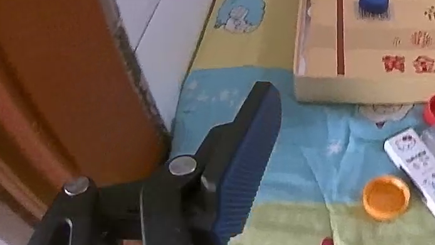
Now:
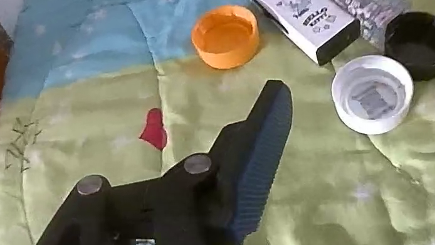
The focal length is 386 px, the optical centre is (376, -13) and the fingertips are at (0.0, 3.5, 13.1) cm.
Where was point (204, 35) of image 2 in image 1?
[369, 193]
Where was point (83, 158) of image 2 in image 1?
out of view
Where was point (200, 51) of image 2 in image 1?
[366, 204]
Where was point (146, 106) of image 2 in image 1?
[321, 234]
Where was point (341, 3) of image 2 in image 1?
out of view
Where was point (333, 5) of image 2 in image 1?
out of view
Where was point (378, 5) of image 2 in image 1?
out of view
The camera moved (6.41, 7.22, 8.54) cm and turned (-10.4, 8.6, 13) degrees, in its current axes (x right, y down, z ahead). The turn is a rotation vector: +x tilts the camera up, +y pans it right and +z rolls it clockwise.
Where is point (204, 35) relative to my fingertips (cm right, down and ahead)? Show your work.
Same point in image 1: (369, 193)
Lens distortion: too large to triangulate
Estimated depth ≈ 16.1 cm
Right of the camera ≈ -7.8 cm
Down from the camera ≈ 2.2 cm
From the fingertips = (right, down, depth) − fingertips = (-7.8, 2.2, 16.1) − (0.0, 3.5, 13.1) = (-7.8, -1.3, 3.0) cm
Would the fingertips close on that exact spot? no
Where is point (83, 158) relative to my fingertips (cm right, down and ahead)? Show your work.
Same point in image 1: out of view, so can't triangulate
Estimated depth ≈ 11.5 cm
Right of the camera ≈ -12.4 cm
Down from the camera ≈ 7.2 cm
From the fingertips = (right, down, depth) − fingertips = (-12.4, 7.2, 11.5) − (0.0, 3.5, 13.1) = (-12.4, 3.7, -1.6) cm
Would the fingertips close on that exact spot? no
